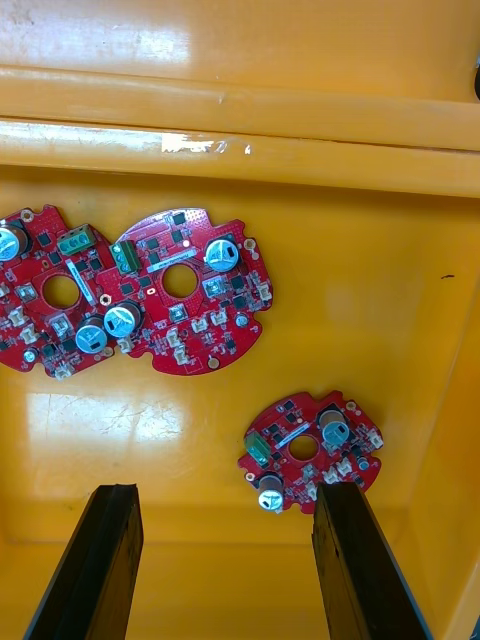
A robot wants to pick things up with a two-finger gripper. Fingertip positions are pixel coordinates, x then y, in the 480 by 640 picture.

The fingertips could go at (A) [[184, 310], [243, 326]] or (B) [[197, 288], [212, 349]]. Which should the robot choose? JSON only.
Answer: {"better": "B", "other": "slips"}

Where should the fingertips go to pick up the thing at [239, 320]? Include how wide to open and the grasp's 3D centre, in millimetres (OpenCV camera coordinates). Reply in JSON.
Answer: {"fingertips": [[218, 289], [224, 345]], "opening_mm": 32, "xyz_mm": [-5, 4, 218]}

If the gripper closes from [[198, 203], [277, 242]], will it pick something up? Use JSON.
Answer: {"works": false, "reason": "slips"}

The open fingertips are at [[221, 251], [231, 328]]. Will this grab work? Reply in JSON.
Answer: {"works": false, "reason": "finger_hits_object"}

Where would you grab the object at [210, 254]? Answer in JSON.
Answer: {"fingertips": [[188, 254], [256, 249]]}

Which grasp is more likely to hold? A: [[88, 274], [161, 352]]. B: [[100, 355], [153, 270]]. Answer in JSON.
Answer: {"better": "A", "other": "blocked"}

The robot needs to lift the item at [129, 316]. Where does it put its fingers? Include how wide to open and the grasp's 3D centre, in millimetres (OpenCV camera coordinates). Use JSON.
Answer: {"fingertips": [[118, 281], [131, 347]], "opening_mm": 38, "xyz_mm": [-57, 3, 214]}

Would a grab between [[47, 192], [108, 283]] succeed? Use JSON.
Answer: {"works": true}

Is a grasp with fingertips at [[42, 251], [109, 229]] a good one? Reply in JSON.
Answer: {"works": false, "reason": "blocked"}

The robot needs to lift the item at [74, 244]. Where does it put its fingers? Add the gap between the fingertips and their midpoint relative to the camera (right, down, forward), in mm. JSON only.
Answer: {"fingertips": [[61, 209], [94, 267]], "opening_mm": 33, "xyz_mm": [-79, -37, 204]}

